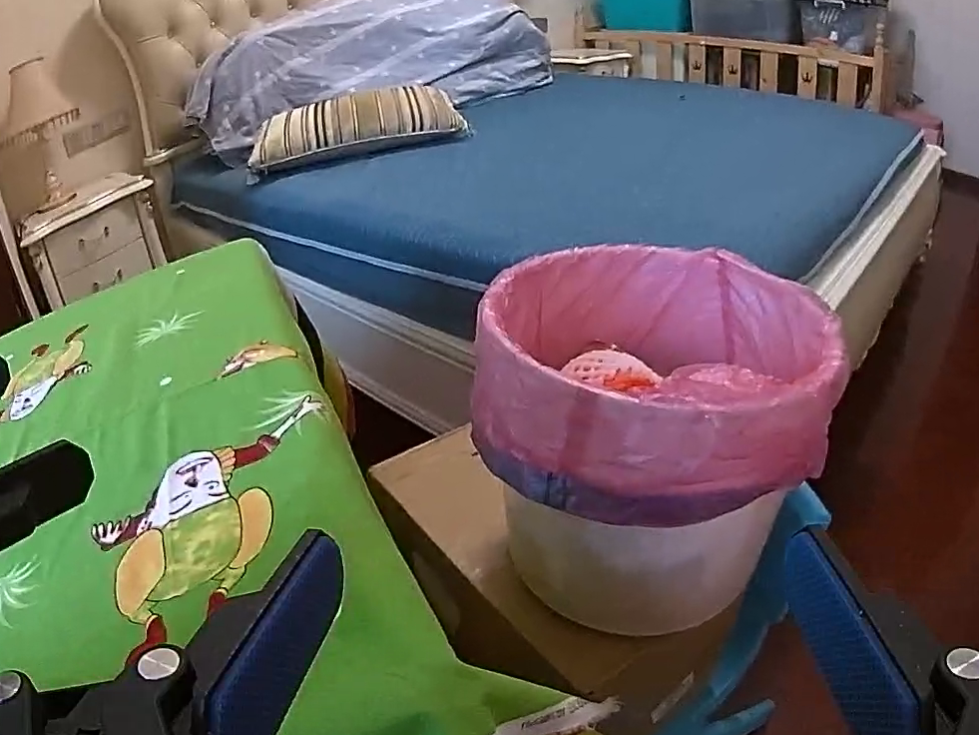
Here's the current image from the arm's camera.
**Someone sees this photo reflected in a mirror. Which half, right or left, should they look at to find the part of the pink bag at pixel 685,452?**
left

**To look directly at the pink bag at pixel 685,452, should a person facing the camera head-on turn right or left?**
left

